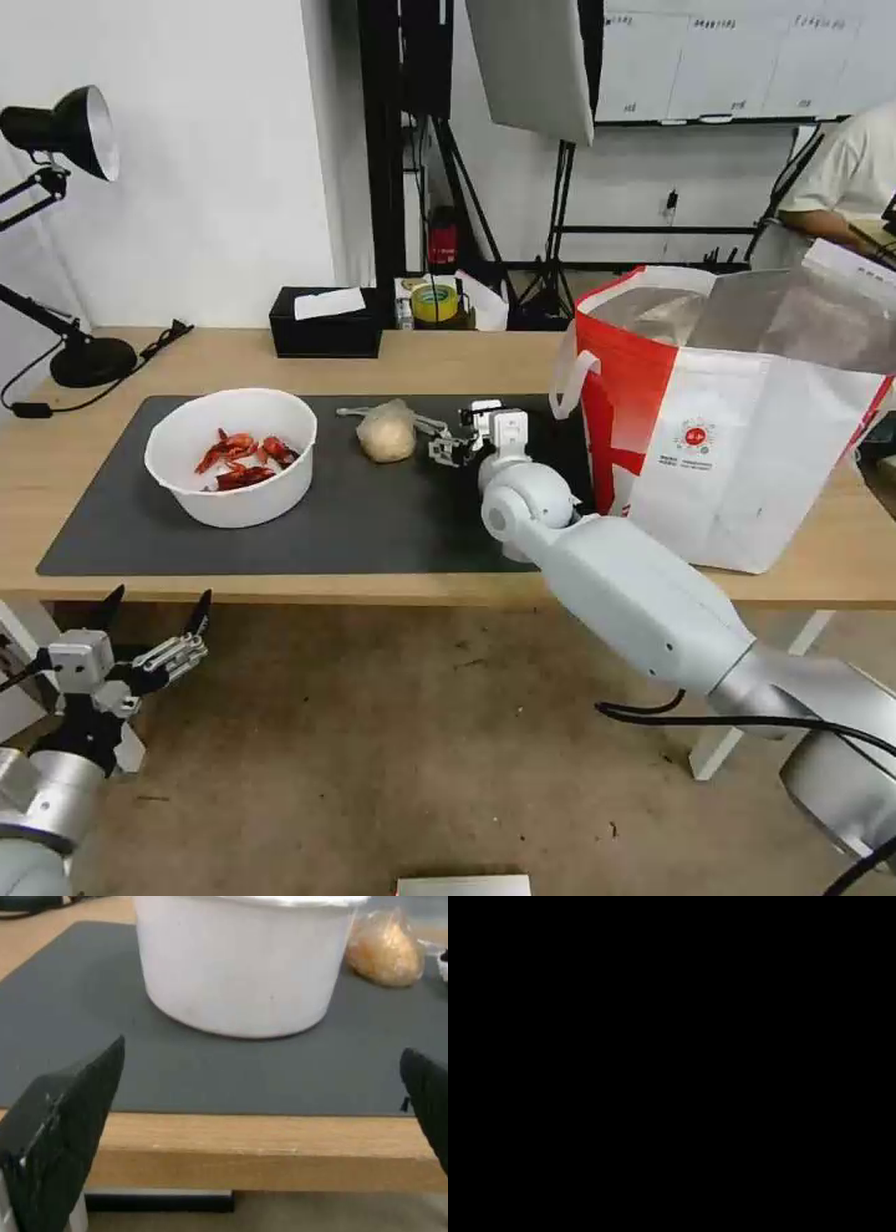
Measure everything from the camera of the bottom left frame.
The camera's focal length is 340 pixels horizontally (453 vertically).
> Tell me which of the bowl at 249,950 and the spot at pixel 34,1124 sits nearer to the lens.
The spot at pixel 34,1124 is nearer the lens.
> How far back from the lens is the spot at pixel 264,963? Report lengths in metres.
Around 0.26 metres.
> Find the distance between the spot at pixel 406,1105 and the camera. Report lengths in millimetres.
It's 252 millimetres away.
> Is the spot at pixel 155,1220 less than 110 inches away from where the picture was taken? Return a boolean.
true
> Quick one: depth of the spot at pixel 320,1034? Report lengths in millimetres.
Maybe 321 millimetres.
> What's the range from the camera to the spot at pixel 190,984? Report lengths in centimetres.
Its depth is about 27 centimetres.
